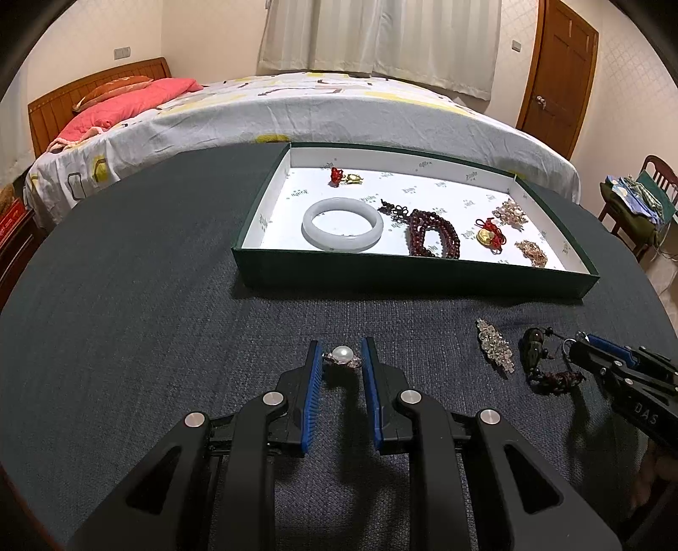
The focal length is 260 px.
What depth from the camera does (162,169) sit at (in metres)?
0.360

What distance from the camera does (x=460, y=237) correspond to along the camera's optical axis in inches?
9.10

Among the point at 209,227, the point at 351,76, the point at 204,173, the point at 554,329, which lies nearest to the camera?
the point at 554,329

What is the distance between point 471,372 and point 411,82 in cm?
193.0

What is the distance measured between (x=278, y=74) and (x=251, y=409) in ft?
6.594

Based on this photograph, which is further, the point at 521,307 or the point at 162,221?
the point at 162,221

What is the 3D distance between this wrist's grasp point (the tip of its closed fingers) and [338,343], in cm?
2.0

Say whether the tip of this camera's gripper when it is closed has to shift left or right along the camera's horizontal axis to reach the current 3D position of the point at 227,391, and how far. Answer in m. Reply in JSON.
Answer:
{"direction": "left", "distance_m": 0.063}

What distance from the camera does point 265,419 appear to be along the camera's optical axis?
0.068 m

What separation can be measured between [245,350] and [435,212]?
225 mm

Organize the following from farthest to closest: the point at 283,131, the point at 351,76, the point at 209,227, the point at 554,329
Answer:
the point at 351,76, the point at 283,131, the point at 209,227, the point at 554,329

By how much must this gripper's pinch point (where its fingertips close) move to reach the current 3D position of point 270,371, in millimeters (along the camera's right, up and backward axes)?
(-40, -14, -5)

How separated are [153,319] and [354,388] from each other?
5.76 inches

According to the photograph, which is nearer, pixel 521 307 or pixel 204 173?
pixel 521 307

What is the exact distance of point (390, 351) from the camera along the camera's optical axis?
148 mm

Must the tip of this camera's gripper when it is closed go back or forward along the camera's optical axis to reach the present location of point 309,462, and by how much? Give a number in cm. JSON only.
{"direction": "back", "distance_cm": 2.7}

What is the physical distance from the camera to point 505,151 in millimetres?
463

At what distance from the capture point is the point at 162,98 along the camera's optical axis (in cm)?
78.9

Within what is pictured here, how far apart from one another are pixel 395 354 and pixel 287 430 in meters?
0.093

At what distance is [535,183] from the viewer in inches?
19.63

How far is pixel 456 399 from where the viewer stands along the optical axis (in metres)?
0.128

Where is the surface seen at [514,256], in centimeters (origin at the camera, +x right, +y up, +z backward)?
(17.3, 2.7, -22.0)

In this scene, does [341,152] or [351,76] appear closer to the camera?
[341,152]

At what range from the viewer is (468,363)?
0.472ft

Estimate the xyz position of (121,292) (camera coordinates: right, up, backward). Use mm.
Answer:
(-188, -7, -162)

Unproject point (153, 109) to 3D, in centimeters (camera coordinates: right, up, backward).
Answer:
(-74.0, 68.0, -63.6)

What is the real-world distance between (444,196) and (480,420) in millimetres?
280
